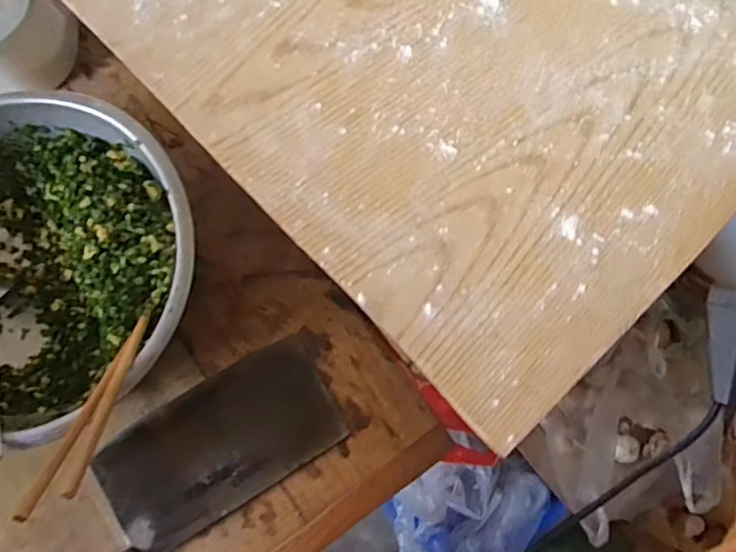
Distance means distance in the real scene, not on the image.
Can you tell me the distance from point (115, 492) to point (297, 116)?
335mm

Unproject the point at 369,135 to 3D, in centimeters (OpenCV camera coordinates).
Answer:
(0.3, -10.6, 46.0)

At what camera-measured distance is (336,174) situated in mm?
451

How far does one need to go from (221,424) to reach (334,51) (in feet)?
1.037

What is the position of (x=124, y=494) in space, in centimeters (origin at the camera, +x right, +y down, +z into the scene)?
(-19.6, 17.8, 49.2)

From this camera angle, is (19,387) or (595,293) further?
(19,387)

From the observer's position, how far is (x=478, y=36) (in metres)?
0.486

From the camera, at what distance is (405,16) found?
493 mm

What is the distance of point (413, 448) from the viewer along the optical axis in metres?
0.487

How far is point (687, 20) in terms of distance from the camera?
48.5 cm

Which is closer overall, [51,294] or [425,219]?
[425,219]

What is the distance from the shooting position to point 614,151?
448 mm

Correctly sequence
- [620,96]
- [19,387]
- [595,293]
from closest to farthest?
1. [595,293]
2. [620,96]
3. [19,387]

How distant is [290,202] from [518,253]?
0.557ft

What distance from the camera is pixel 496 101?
1.533 feet

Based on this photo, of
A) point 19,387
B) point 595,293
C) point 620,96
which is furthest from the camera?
point 19,387

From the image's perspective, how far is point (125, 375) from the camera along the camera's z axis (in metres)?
0.422

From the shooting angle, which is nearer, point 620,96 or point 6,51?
point 620,96

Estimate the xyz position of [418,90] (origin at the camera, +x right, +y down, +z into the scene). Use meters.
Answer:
(0.041, -0.144, 0.471)

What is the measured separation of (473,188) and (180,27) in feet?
0.879

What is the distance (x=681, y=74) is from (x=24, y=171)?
0.556 meters

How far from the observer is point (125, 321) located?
1.549 ft

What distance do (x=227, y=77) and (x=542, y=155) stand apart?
0.251m
